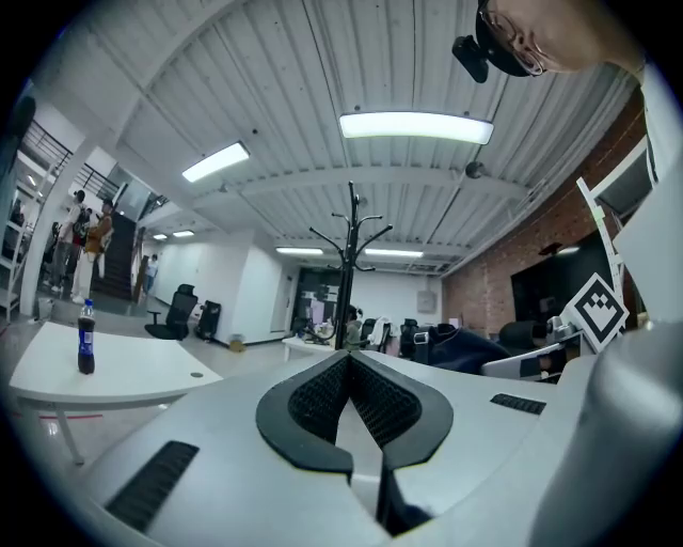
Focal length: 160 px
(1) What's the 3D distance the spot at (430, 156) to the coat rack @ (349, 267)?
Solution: 5.9 feet
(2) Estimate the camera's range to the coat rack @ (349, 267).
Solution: 2.3 feet
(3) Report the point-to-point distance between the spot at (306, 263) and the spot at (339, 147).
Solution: 13.3 feet
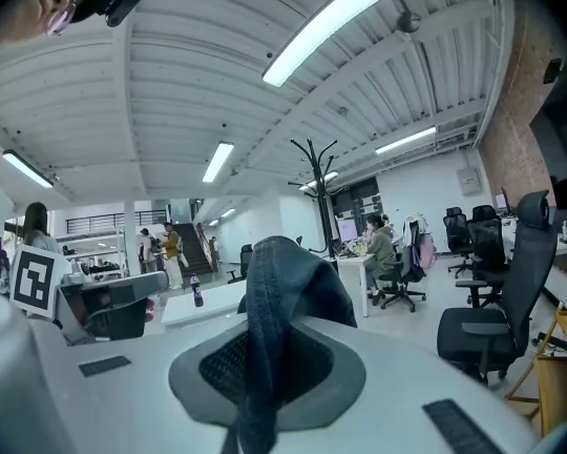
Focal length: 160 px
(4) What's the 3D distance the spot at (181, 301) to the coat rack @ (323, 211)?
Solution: 4.3 feet
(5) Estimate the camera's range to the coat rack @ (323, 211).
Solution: 3.1 feet
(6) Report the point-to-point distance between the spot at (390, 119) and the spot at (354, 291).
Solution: 10.4 feet
